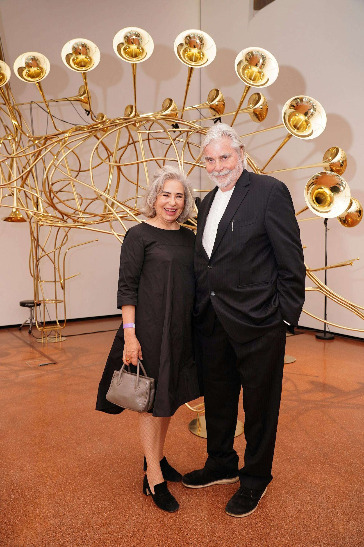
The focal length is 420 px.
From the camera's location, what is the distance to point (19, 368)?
453 cm

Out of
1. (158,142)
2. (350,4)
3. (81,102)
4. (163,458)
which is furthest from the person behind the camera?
(158,142)

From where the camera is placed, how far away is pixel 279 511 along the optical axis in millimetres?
1984

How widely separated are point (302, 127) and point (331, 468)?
2172mm

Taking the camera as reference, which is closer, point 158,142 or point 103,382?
point 103,382

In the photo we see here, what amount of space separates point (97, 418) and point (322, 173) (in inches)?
93.4

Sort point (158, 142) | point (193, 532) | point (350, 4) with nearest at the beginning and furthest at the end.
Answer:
point (193, 532) → point (350, 4) → point (158, 142)

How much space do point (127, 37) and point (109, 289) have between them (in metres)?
5.52

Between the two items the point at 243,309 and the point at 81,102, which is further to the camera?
the point at 81,102

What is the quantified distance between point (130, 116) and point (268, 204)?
1811 mm

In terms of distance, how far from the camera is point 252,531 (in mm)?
1842

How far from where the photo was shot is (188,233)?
2146 mm

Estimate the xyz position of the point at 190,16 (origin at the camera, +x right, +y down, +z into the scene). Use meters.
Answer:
(0.18, -5.22, 8.55)

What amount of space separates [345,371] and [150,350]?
10.2 feet

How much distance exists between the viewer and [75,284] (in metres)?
7.62

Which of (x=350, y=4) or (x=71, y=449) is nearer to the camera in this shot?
(x=71, y=449)

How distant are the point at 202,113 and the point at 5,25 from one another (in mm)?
4083

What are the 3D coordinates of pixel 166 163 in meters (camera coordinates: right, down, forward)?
(-0.30, -2.18, 8.38)

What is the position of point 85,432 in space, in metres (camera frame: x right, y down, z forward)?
(-0.66, 1.10, 2.90)

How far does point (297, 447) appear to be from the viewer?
2.67 meters

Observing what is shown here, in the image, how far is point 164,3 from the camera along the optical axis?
8.13 meters

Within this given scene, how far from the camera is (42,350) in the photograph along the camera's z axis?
5.35 m

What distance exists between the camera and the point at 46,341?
5832 millimetres
